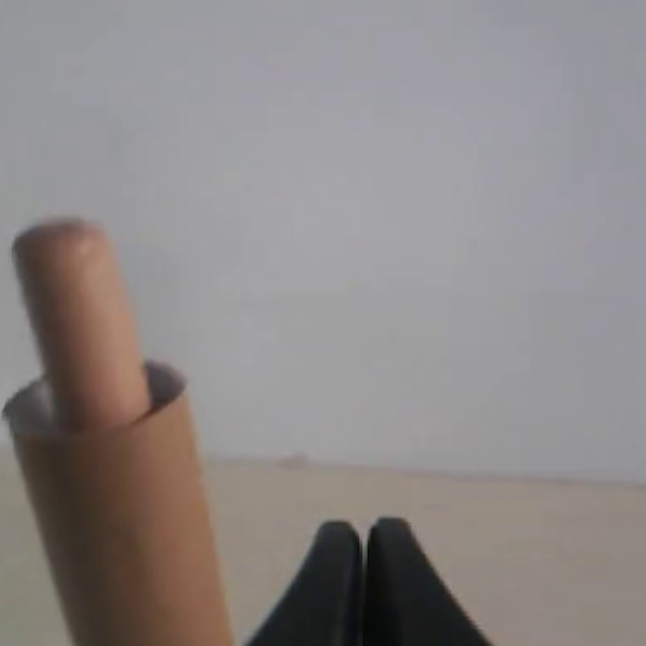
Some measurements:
**How much more must the gripper move forward for its fingers to be level with the tube at [127, 562]?
(A) 0.094 metres
(B) 0.199 metres
(C) 0.021 metres
(D) 0.045 metres**
(A)

**left or right of the jaws: the tube at [127, 562]
(A) right
(B) left**
(B)

